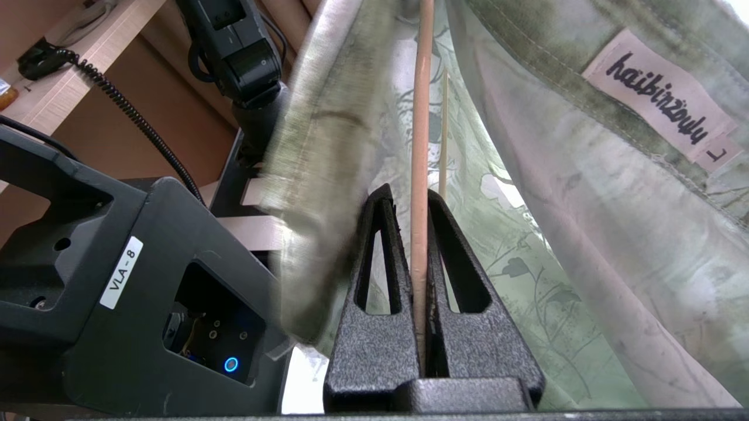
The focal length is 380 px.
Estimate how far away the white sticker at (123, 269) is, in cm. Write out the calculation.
True span ≈ 4.1 cm
Opposite edges: (106, 306), (138, 239)
Apparent span = sqrt((138 - 106)^2 + (306 - 239)^2) = 74 px
Distance from the camera = focal length * true span / apparent span = 380 * 4.1 / 74 = 21.1 cm
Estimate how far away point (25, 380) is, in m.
0.182
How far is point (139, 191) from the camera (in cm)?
23.1
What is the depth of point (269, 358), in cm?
37.2
